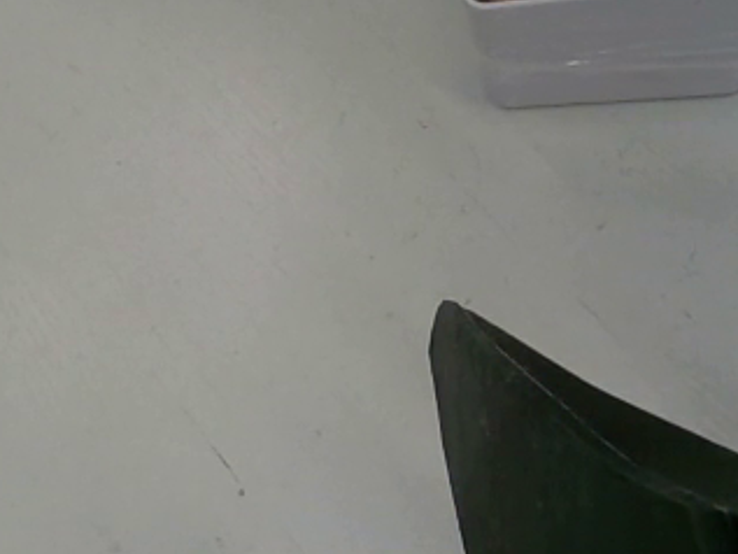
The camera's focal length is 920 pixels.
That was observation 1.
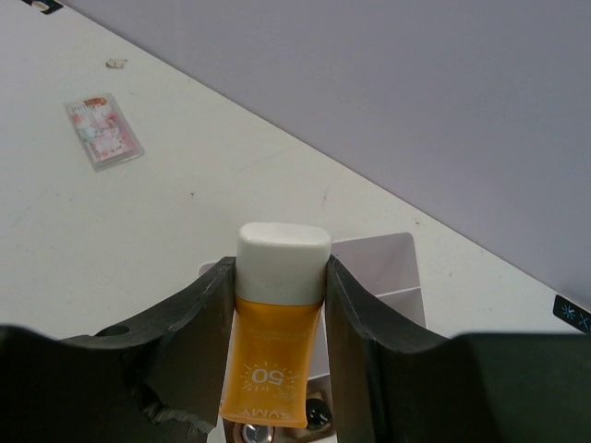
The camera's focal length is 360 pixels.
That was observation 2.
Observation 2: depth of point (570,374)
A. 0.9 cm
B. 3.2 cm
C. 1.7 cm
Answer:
B
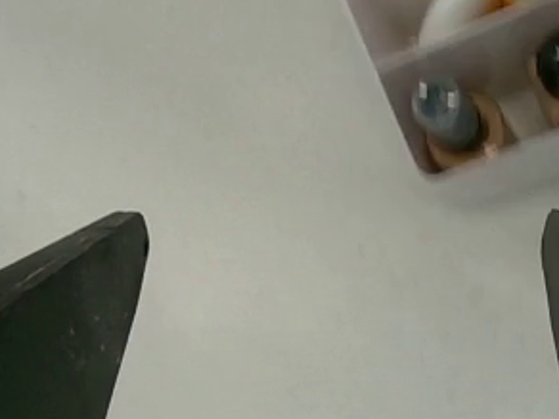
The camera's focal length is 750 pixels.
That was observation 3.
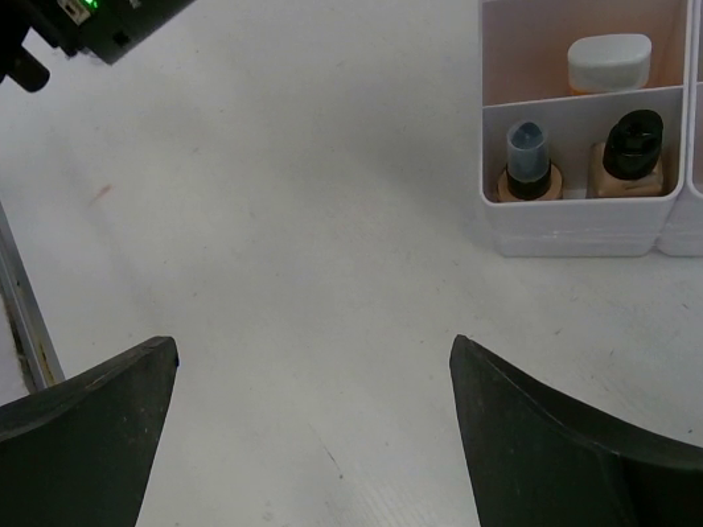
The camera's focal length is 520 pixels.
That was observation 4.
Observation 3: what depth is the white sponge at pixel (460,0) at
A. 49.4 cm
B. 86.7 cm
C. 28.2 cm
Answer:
C
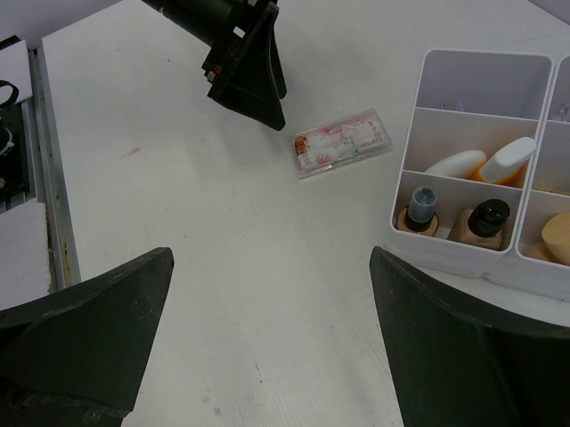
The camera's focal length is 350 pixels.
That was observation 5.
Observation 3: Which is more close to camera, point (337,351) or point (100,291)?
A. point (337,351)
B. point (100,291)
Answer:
B
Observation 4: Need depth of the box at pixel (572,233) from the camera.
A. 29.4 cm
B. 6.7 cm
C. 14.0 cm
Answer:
A
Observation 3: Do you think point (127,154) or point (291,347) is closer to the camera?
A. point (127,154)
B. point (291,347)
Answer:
B
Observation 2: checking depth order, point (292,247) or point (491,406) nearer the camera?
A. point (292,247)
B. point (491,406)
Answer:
B
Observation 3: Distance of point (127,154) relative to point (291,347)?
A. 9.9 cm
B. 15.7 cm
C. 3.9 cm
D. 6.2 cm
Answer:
B
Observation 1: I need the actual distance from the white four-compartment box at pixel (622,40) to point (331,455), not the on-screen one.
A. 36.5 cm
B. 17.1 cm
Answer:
B
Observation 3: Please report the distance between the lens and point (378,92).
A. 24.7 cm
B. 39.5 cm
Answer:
B
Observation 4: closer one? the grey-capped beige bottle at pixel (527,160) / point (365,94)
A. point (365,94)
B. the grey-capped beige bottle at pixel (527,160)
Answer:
B
